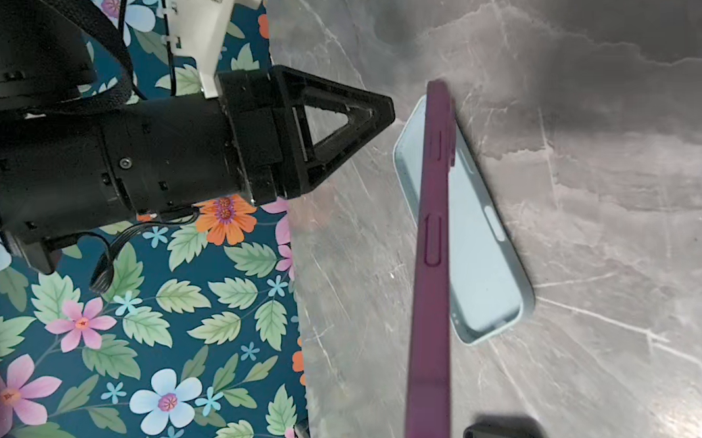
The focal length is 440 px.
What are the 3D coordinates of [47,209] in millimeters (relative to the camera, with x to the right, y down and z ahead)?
(-140, -4, 233)

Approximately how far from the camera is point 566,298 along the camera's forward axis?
8.38 inches

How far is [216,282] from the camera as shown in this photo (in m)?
0.711

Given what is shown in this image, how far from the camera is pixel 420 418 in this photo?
0.077 m

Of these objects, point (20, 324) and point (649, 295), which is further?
point (20, 324)

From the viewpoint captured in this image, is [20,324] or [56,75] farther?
[20,324]

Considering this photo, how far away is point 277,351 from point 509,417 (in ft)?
1.776

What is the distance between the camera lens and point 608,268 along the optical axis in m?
0.189

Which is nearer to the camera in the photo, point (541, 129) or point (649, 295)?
point (649, 295)

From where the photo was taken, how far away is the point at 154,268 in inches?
26.77

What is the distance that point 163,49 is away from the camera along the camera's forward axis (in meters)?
0.665

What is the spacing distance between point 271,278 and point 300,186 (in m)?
0.507

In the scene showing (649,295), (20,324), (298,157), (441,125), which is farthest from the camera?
(20,324)

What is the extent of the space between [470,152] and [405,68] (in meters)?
0.093

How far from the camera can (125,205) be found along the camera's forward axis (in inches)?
9.66

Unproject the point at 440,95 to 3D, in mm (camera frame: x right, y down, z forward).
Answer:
(29, -37, 138)

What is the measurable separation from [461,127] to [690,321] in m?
0.163

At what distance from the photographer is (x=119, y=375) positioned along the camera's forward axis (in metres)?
0.671

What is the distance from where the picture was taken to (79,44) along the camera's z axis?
23.2 cm

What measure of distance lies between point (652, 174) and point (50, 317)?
70.2cm

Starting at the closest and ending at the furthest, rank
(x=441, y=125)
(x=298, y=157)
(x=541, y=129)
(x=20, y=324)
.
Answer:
(x=441, y=125)
(x=541, y=129)
(x=298, y=157)
(x=20, y=324)

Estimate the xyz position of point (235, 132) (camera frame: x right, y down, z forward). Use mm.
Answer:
(-55, -41, 234)

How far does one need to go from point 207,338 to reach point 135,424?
0.140 metres
